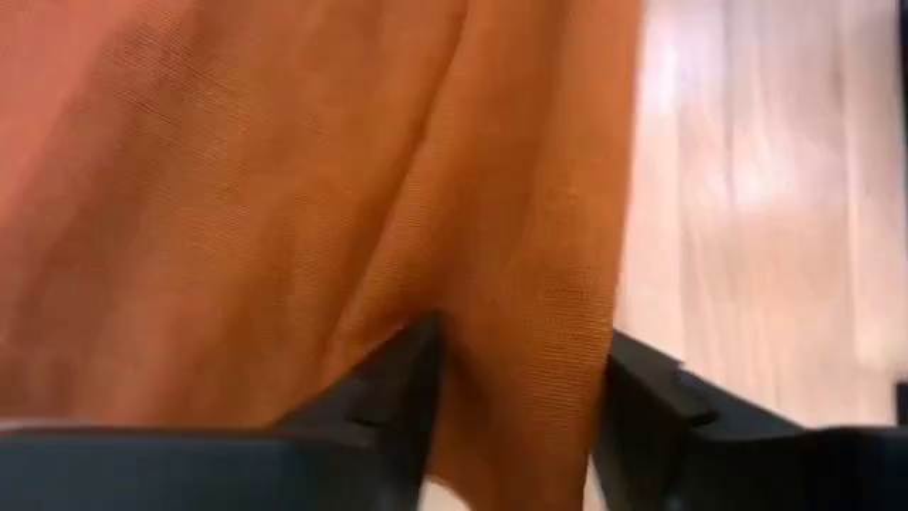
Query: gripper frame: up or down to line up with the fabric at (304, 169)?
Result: Up.
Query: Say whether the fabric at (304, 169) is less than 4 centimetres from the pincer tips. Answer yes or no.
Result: No.
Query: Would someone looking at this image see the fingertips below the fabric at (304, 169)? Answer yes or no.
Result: Yes.
